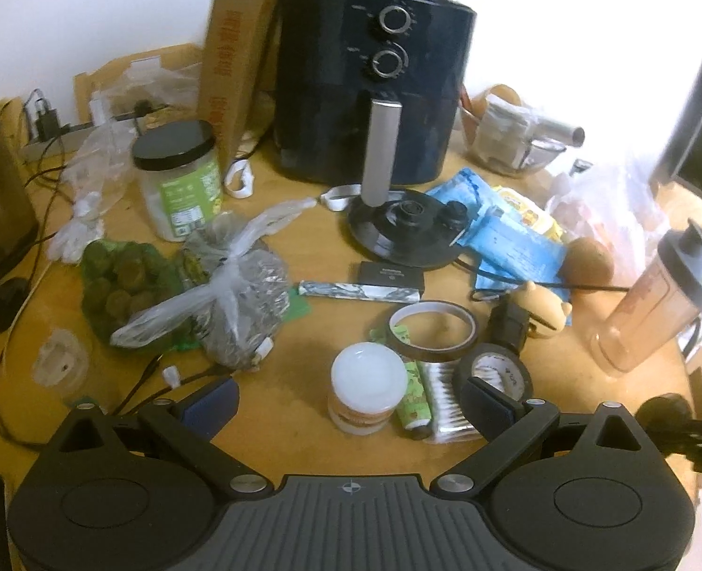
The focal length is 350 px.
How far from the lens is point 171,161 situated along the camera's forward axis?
0.851ft

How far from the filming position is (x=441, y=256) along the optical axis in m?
0.308

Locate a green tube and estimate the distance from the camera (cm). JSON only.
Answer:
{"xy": [413, 400], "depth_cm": 21.5}

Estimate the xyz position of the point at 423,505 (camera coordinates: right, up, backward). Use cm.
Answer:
(1.3, -3.9, -5.2)

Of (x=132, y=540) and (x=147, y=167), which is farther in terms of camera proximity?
(x=147, y=167)

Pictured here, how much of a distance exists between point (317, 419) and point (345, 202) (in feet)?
0.764

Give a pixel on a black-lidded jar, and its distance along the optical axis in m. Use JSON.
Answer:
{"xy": [180, 183], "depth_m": 0.276}

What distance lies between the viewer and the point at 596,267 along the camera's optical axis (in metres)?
0.304

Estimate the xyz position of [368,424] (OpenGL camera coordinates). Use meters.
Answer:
(0.010, -0.084, -0.200)

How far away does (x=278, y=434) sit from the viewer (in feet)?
0.662

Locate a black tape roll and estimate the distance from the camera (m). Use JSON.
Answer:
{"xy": [495, 372], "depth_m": 0.239}

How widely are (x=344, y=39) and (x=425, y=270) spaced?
230 mm

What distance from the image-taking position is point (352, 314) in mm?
265

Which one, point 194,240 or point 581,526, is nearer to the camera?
point 581,526

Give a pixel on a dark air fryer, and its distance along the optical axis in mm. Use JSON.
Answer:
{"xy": [373, 79], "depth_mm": 301}

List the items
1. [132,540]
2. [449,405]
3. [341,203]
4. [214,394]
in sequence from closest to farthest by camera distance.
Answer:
[132,540] < [214,394] < [449,405] < [341,203]

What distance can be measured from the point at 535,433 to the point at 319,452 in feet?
0.512

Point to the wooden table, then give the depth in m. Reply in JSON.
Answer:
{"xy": [283, 409], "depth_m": 0.213}

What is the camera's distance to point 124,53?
1.253 ft

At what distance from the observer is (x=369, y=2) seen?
23.6 cm

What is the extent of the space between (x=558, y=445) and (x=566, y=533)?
4.7 cm

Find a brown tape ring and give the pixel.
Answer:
(432,332)

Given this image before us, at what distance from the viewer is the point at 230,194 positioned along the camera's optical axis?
368mm
